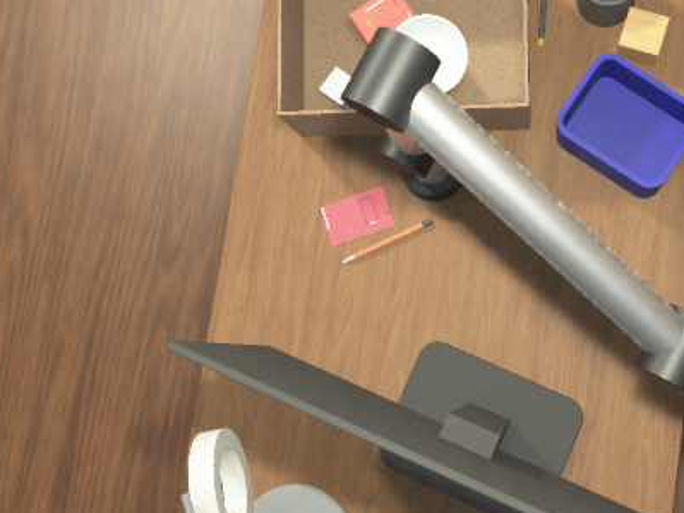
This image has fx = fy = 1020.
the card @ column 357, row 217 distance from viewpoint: 4.3 feet.
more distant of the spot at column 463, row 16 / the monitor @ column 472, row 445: The spot at column 463, row 16.
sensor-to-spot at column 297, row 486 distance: 4.2 feet.
